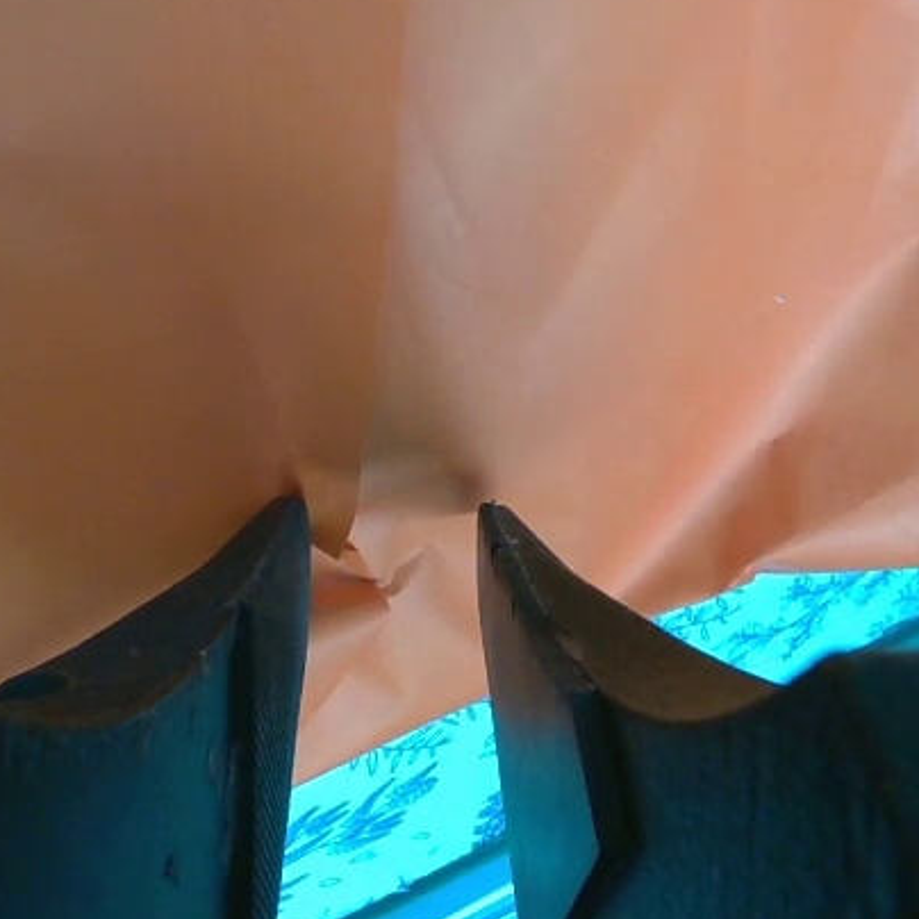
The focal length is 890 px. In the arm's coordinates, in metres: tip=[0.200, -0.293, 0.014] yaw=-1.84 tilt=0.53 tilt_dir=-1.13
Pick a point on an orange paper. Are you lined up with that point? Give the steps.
Orange paper: at (126, 199)
Spot straight below the gripper: (376, 496)
Gap right in the picture ~ -0.035 m
Gap up in the picture ~ 0.058 m
Picture right, in the arm's axes = (cos(yaw), sin(yaw)) = (cos(-1.84), sin(-1.84)) = (-0.266, -0.964)
Picture up, in the arm's axes = (-sin(yaw), cos(yaw)) = (0.964, -0.266)
Move = gap right * picture right + gap up * picture up = -0.035 * (-0.266, -0.964) + 0.058 * (0.964, -0.266) = (0.065, 0.018) m
Goal = tip + move = (0.200, -0.293) + (0.065, 0.018) = (0.265, -0.275) m
Distance to move = sqrt(0.065**2 + 0.018**2) = 0.067 m
Lined up (within 0.02 m)? 0.067 >= 0.02, so no
